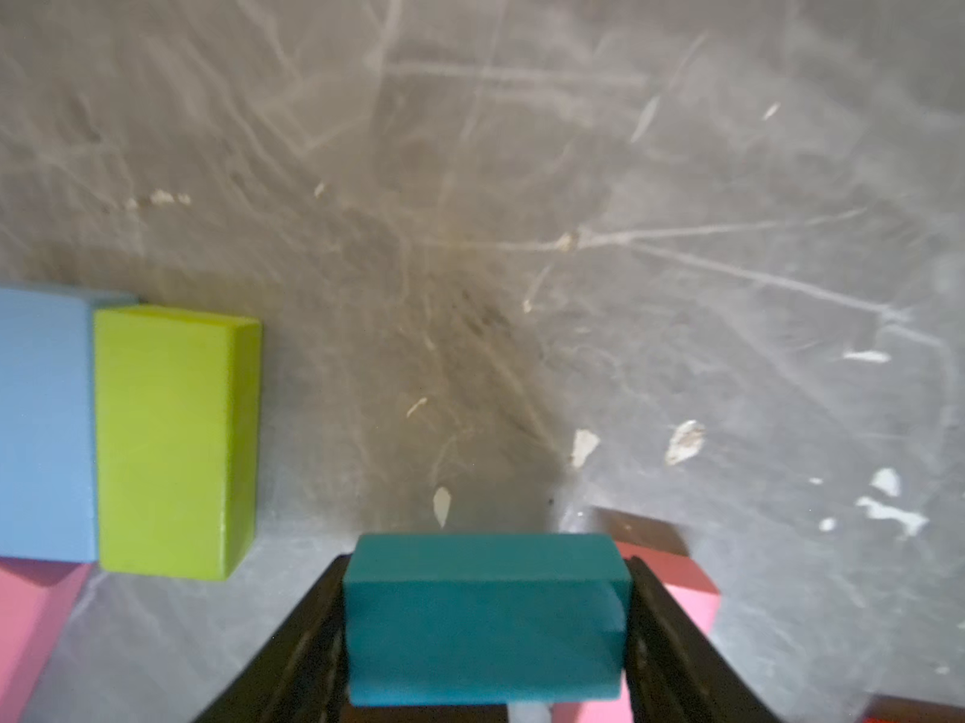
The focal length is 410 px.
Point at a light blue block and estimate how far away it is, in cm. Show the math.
Pixel: (24, 335)
Opposite edges: (22, 557), (45, 284)
Span in pixels = sqrt((45 - 22)**2 + (557 - 284)**2) = 274 px
Real span ~ 6.2 cm
Distance = focal length * real span / span in pixels = 410 * 6.2 / 274 = 9.3 cm
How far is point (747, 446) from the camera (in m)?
0.12
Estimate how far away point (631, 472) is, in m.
0.12
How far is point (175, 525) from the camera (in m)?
0.10
